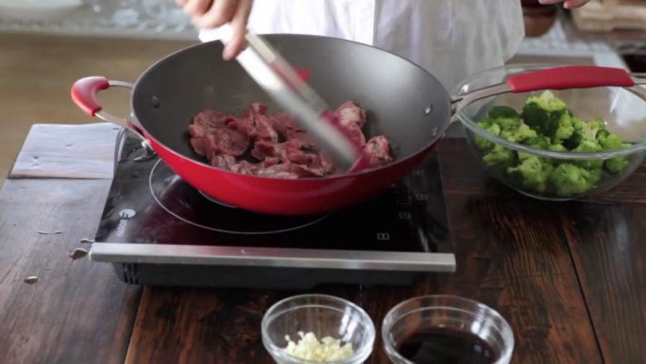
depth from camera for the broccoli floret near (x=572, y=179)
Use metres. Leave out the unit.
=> 1.360
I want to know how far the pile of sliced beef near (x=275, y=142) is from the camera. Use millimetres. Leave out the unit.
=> 1376
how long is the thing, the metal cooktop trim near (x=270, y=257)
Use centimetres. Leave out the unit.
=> 35.6
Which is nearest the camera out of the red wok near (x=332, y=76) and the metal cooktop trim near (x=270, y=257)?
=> metal cooktop trim
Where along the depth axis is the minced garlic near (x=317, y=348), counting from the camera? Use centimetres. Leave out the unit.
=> 116.1
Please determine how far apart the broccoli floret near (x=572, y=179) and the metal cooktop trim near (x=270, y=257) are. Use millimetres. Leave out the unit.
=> 361
